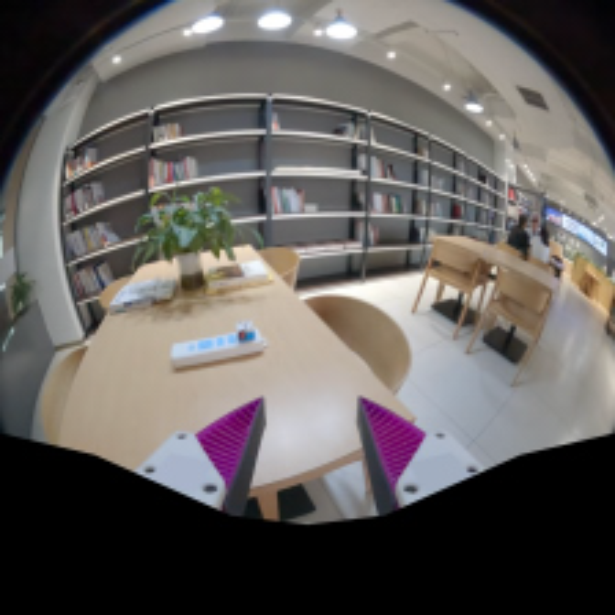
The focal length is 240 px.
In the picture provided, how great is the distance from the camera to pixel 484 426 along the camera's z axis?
92.8cm

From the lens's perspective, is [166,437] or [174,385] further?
[174,385]

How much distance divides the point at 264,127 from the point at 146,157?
1086 millimetres

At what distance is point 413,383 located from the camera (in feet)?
4.370

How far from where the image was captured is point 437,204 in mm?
2845

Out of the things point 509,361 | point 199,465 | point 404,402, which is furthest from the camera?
point 509,361

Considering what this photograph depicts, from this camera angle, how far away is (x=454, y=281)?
5.618 ft

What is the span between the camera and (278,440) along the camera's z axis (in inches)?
12.27

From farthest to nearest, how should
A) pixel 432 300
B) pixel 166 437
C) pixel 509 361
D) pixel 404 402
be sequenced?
1. pixel 432 300
2. pixel 509 361
3. pixel 404 402
4. pixel 166 437

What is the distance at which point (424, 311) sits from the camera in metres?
2.127

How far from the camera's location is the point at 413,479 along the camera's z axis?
0.066 metres

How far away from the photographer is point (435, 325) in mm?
1907

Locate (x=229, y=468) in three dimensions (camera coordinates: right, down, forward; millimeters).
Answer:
(-32, 66, 77)

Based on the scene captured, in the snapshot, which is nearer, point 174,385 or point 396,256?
point 174,385

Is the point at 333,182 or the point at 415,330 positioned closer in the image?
the point at 415,330

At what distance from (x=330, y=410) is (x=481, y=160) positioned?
17.153 ft

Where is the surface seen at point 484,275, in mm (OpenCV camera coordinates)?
(1528, -267, 1651)

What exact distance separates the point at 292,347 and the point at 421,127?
353.6 centimetres

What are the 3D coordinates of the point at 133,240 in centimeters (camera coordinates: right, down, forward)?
(-159.0, -60.4, 168.6)

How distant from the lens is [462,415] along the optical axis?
103.8 centimetres

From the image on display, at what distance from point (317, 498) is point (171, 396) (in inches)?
28.66

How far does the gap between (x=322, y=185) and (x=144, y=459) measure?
8.788 feet

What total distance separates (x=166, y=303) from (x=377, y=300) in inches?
79.80
